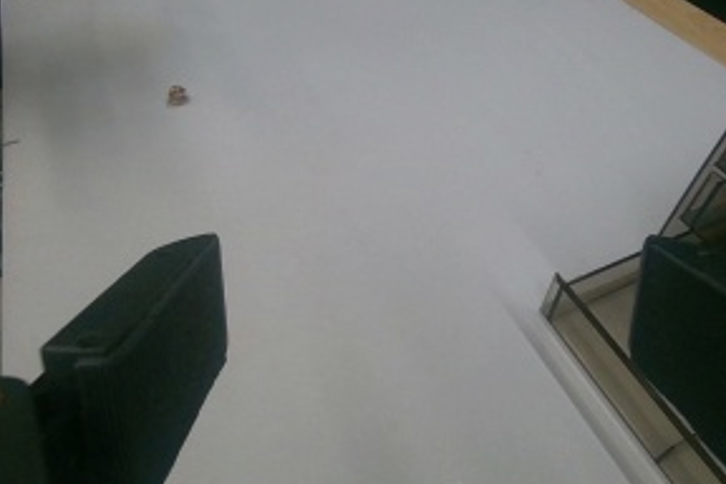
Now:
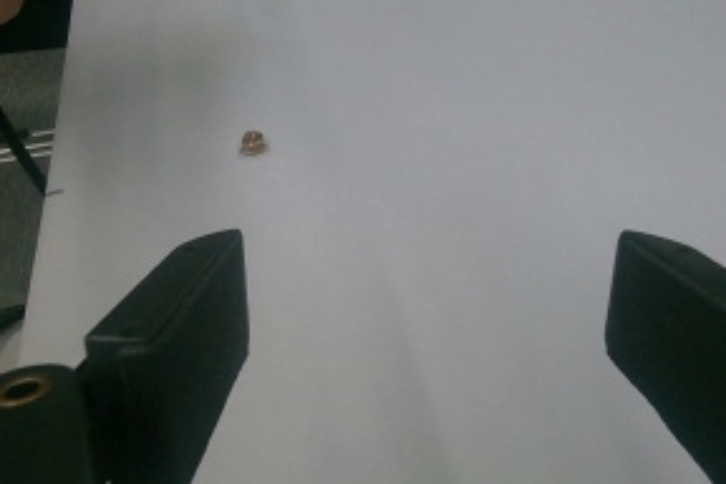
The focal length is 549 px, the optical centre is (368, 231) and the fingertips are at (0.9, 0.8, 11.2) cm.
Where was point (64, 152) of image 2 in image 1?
[18, 115]
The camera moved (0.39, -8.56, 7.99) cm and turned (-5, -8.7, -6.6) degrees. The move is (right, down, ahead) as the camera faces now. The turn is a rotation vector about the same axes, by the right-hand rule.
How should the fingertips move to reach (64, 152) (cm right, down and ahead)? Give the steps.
Same point in image 1: (18, 115)
Lens distortion: small
Without the rotation = (18, 115) rotated by (5, 8.7, 6.6) degrees = (136, 42)
Disparity in y = 42 - 152 = -110 px
Pixels from centre = 42 - 231 = -189 px
Depth = (focal length · move down - pixels from centre · move ahead) / disparity = (549 · (-8.56) - (-189) · 7.99) / (-110) = (-4699.44 - (-1510.11)) / (-110) = -3189.33 / (-110) = 29.0 cm
Right of the camera = (x - centre x) · depth / focal length = (64 - 368) · 29.0 / 549 = -16.1 cm
Down from the camera = (y - centre y) · depth / focal length = (152 - 231) · 29.0 / 549 = -4.2 cm
From the fingertips = (right, down, depth) - fingertips = (-16.1, -4.2, 29.0) - (0.9, 0.8, 11.2) = (-17.0, -5.0, 17.8) cm
Between the fingers? no
